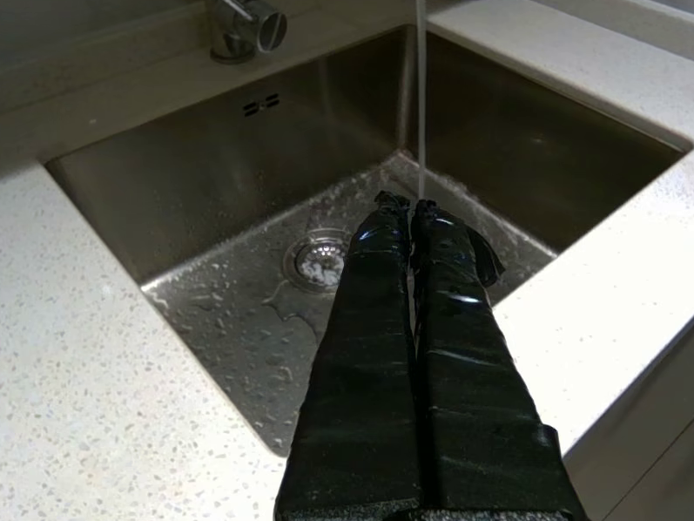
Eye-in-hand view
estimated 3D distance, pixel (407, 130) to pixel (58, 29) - 47 centimeters
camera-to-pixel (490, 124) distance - 74 centimeters
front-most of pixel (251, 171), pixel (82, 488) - Pixel (82, 488)
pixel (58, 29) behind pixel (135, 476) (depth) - 28 centimeters
